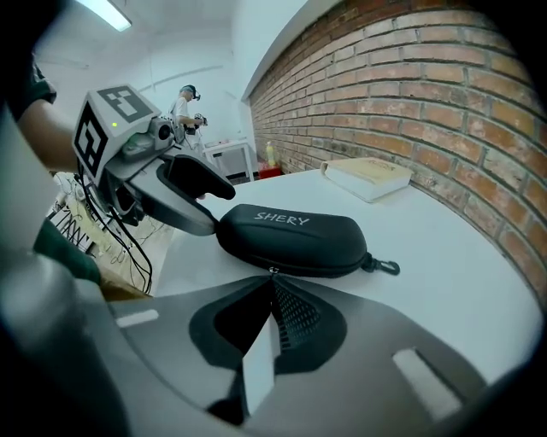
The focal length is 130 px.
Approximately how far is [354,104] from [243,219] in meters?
0.59

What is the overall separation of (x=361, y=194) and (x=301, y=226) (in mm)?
197

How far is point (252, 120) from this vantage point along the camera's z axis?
1.91m

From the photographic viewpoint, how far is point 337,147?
0.52 m

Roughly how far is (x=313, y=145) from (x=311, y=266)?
0.76 meters

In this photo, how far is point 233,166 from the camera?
2.37 metres

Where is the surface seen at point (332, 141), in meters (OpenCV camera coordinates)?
(0.286, -0.346, 0.535)

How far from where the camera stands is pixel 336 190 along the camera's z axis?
272 millimetres

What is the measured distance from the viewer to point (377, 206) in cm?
21.0

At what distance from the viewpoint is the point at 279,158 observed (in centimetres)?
124.7

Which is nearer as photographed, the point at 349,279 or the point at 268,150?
the point at 349,279

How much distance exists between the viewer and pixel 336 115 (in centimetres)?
45.6

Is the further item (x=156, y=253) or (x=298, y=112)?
(x=156, y=253)

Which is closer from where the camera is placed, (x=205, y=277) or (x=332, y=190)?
(x=205, y=277)

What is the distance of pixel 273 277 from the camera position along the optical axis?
0.10m

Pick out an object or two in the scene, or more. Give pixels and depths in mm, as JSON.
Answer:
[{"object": "black clip", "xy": [386, 267], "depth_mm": 116}, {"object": "tan hardcover book", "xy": [369, 175], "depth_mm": 218}]

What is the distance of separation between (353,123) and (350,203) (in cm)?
40.9

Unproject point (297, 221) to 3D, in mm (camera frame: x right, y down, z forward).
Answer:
(24, 7, 121)
